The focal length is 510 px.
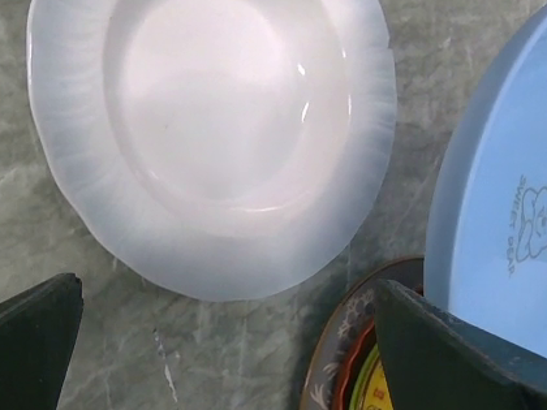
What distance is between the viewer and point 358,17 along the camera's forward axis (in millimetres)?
295

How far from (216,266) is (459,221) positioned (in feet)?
0.398

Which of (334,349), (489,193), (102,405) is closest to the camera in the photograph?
(489,193)

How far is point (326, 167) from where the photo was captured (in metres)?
0.302

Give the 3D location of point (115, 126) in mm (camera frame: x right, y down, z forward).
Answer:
(-70, -34, 223)

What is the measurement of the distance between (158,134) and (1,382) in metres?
0.172

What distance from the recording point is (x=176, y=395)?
10.77 inches

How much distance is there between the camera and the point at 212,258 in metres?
0.247

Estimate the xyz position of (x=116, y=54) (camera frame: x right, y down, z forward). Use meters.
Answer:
(-0.071, -0.068, 0.230)

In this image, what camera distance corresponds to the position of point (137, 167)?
240 millimetres

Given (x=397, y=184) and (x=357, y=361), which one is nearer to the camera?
(x=357, y=361)

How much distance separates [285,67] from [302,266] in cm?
11.6

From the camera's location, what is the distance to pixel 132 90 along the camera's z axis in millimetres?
243

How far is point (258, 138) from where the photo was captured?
0.957ft

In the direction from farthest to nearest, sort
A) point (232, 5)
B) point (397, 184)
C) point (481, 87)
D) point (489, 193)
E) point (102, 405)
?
point (397, 184) → point (232, 5) → point (102, 405) → point (489, 193) → point (481, 87)

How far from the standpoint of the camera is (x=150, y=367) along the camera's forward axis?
26.8cm

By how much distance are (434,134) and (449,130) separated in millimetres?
19

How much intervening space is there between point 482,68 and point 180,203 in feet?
1.065

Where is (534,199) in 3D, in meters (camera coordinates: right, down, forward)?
(0.114, -0.002, 0.229)

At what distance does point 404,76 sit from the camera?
0.403 metres

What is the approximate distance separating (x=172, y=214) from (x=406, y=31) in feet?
0.878

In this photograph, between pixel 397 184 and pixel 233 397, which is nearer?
pixel 233 397

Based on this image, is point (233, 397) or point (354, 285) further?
point (354, 285)
